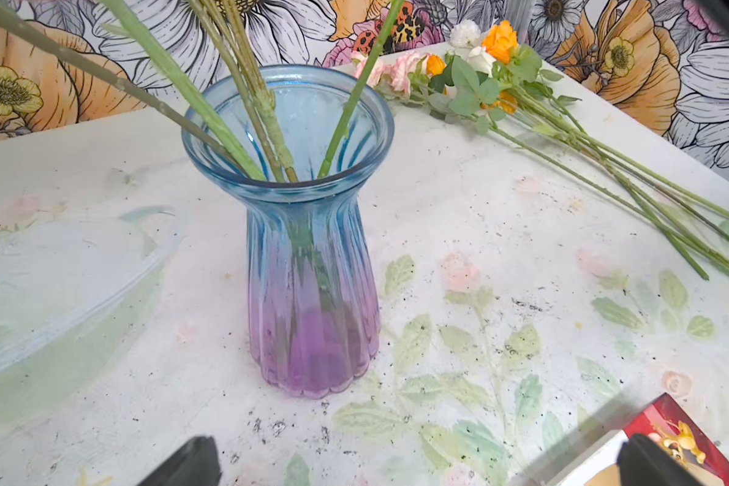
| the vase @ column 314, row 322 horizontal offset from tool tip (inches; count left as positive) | 2.6 |
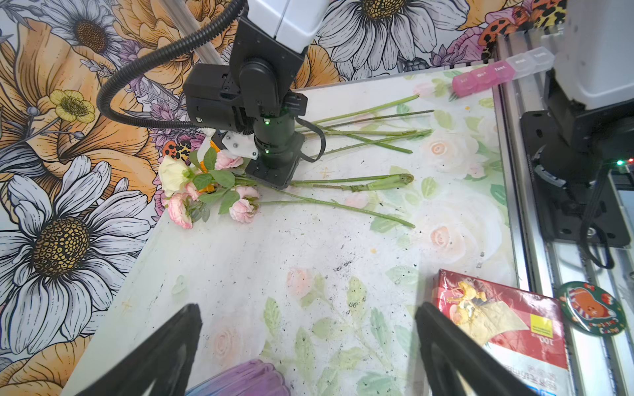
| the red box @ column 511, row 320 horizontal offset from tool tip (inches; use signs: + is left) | -8.1 |
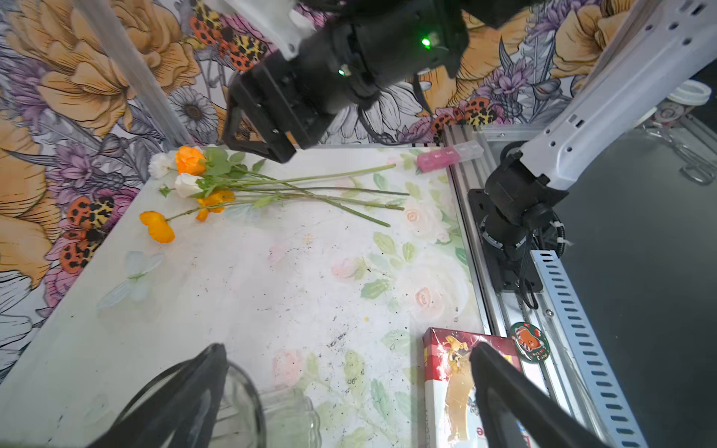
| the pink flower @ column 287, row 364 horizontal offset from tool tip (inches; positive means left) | 3.3 |
